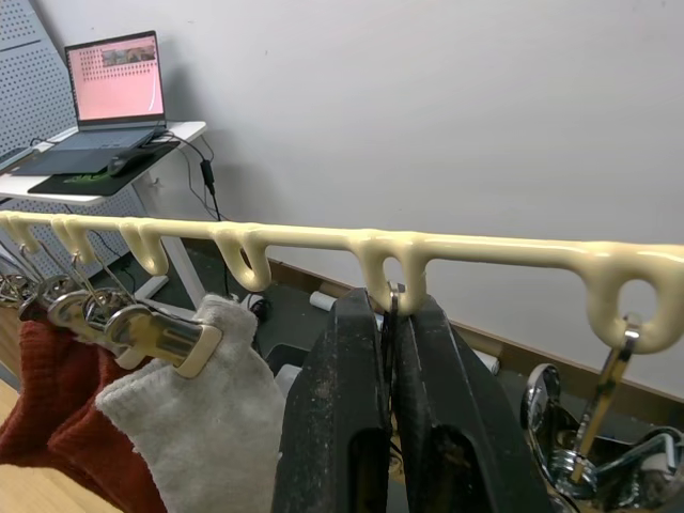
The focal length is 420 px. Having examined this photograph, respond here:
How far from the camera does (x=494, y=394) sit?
0.217ft

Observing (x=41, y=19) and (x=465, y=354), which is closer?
(x=465, y=354)

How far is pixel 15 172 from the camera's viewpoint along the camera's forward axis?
1027 millimetres

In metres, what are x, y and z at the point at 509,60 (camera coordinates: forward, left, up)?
(0.699, -0.278, 0.322)

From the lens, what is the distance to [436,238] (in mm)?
77

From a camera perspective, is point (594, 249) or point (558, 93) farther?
point (558, 93)

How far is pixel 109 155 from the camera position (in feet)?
3.229

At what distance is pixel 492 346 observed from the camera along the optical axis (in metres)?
1.053

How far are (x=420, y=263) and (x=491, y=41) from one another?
2.457ft

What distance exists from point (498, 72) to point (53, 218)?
75.3cm

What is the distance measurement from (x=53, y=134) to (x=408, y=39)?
117.4cm

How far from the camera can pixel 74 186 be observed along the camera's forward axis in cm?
90.6

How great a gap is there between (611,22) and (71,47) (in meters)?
1.287

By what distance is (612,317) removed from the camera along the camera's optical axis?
7.3 cm

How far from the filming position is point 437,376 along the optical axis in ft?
0.219

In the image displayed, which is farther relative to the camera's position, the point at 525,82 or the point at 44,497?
the point at 525,82

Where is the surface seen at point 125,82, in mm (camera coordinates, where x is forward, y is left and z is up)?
(1093, 572, 447)
